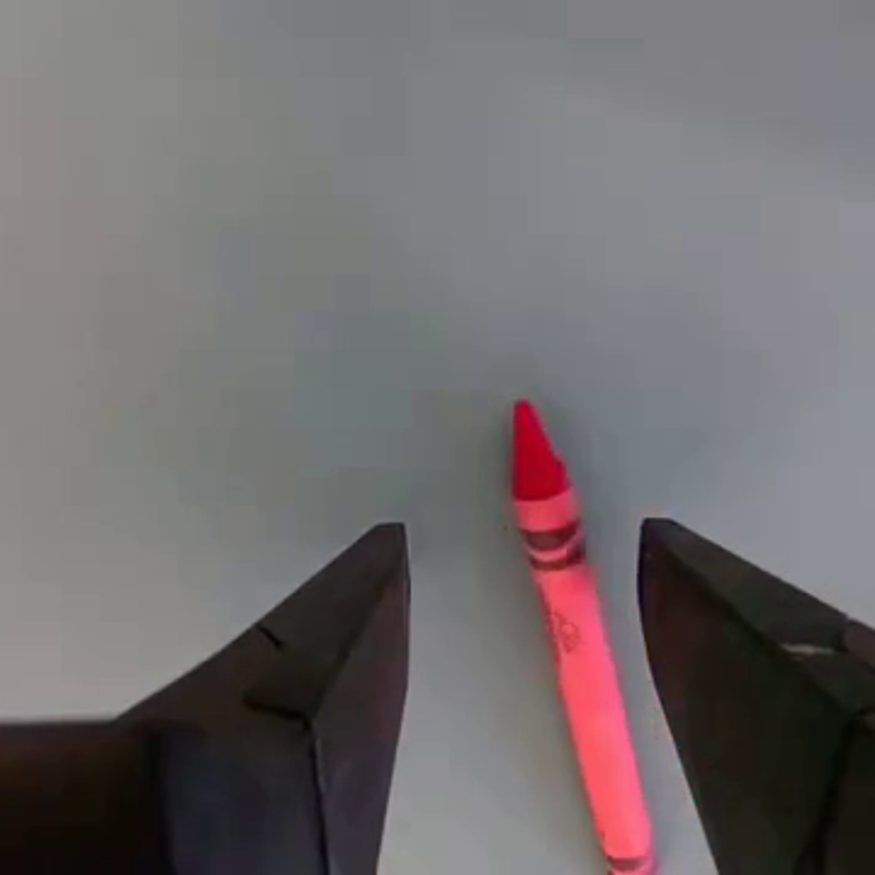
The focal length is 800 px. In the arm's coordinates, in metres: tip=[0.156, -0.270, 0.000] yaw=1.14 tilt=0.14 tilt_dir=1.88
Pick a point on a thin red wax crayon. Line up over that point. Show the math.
Thin red wax crayon: at (565, 628)
Going straight down, the gripper lands at: (521, 562)
Gap right in the picture ~ 0.006 m
Gap up in the picture ~ -0.011 m
Picture right, in the arm's axes = (cos(yaw), sin(yaw)) = (cos(1.14), sin(1.14)) = (0.418, 0.909)
Picture up, in the arm's axes = (-sin(yaw), cos(yaw)) = (-0.909, 0.418)
Move = gap right * picture right + gap up * picture up = 0.006 * (0.418, 0.909) + (-0.011) * (-0.909, 0.418) = (0.013, 0.001) m
Goal = tip + move = (0.156, -0.270) + (0.013, 0.001) = (0.169, -0.269) m
Distance to move = sqrt(0.013**2 + 0.001**2) = 0.013 m
Lined up already (within 0.02 m)? 0.013 < 0.02, so yes
